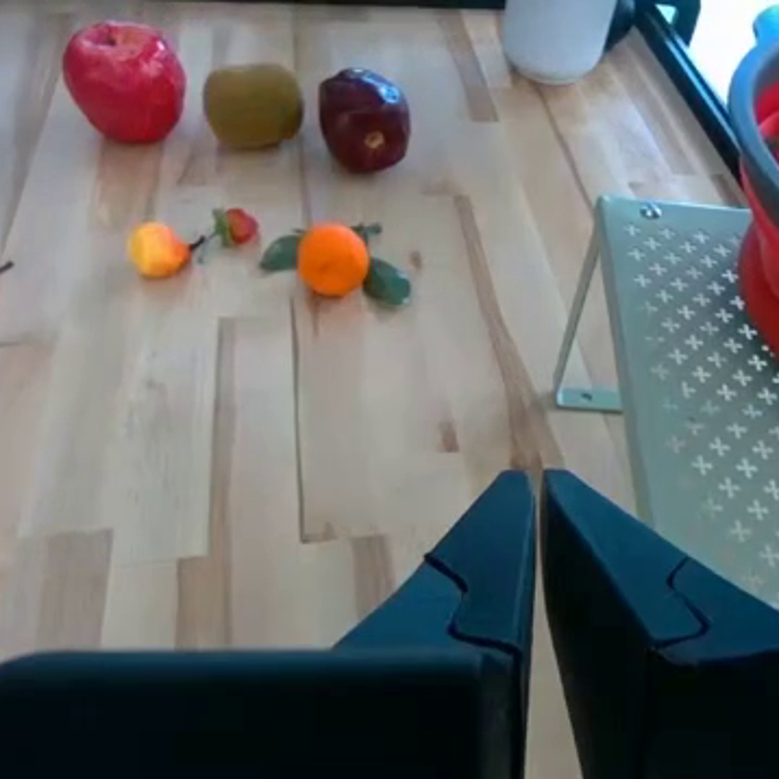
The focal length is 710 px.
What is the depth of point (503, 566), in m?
0.073
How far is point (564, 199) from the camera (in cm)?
53.7
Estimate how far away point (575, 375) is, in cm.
43.2
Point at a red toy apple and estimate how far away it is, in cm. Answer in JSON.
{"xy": [122, 68], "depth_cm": 47.5}
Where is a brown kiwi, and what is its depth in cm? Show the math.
Pixel: (253, 101)
Opposite edges: (206, 110), (301, 102)
Span in the image = sqrt((301 - 206)^2 + (110 - 102)^2) = 95 px
Real span ≈ 6.5 cm
Distance = focal length * real span / span in the image = 710 * 6.5 / 95 = 48.6 cm
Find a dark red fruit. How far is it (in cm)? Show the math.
Pixel: (364, 109)
Opposite edges: (365, 70), (365, 170)
Span in the image = 170 - 70 = 100 px
Real span ≈ 6.8 cm
Distance = focal length * real span / span in the image = 710 * 6.8 / 100 = 48.3 cm
